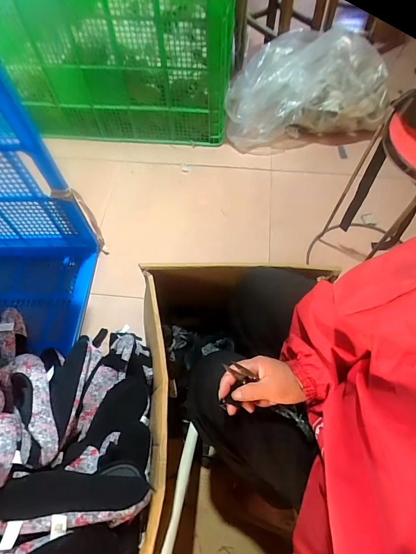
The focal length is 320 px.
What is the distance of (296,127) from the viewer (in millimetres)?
1318

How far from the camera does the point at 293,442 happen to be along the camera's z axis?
46.7 cm

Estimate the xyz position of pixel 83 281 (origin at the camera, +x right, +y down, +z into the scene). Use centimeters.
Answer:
(-39.1, 1.4, 101.0)

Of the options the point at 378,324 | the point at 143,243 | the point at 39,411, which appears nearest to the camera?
the point at 378,324

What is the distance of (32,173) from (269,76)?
0.874 metres

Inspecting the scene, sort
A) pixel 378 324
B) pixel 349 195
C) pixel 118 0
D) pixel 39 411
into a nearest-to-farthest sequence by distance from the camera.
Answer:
1. pixel 378 324
2. pixel 39 411
3. pixel 349 195
4. pixel 118 0

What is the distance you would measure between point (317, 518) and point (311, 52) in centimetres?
141.6

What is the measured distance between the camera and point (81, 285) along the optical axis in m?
1.006

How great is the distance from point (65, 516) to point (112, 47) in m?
1.351

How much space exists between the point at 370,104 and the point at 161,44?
81.5 centimetres

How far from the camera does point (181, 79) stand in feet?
3.891

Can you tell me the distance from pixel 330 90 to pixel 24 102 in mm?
1206

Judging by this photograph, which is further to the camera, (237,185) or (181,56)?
(237,185)

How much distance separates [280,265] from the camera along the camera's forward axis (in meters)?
0.721

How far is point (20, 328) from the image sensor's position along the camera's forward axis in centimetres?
91.4

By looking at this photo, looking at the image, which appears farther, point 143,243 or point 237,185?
point 143,243

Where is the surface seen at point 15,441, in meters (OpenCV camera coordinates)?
(-0.357, 0.306, 0.598)

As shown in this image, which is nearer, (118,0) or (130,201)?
(118,0)

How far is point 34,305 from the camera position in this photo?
1003 millimetres

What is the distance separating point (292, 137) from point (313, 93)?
176mm

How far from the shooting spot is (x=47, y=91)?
1.321m

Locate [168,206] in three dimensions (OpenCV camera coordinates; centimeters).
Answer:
(-17.4, -31.4, 144.2)

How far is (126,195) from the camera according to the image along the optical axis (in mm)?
1390
